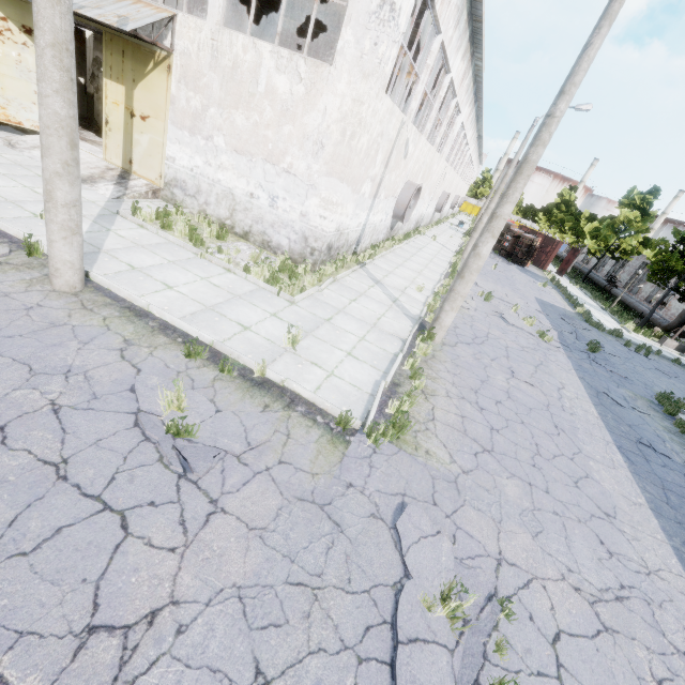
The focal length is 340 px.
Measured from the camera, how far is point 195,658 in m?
2.75

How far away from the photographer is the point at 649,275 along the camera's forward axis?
22.0m

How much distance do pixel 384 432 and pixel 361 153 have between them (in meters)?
8.41

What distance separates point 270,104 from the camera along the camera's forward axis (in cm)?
991

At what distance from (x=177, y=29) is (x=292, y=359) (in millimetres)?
10844

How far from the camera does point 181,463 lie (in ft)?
13.5

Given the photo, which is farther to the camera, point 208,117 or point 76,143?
point 208,117

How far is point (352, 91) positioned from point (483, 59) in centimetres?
1424

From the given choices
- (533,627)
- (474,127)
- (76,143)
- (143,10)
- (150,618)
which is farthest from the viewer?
(474,127)

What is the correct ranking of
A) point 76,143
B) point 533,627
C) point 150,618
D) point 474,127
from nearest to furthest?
point 150,618
point 533,627
point 76,143
point 474,127

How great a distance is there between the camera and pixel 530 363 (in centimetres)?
1108

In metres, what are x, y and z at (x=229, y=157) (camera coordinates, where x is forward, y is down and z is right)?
(10.94, -5.90, -3.61)

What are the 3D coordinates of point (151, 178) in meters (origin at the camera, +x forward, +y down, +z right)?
(12.25, -5.88, -6.83)

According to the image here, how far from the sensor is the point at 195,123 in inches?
431

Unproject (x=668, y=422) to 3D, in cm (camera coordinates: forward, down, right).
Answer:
(1081, 252, 1029)

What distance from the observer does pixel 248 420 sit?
495cm

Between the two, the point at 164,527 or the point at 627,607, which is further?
the point at 627,607

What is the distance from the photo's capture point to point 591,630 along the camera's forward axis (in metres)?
4.08

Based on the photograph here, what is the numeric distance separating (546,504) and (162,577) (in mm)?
5665

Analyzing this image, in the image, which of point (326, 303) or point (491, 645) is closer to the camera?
point (491, 645)

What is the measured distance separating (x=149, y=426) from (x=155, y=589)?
190 cm

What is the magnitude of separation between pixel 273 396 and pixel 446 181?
3270 centimetres

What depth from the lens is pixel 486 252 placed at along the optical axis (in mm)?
8586
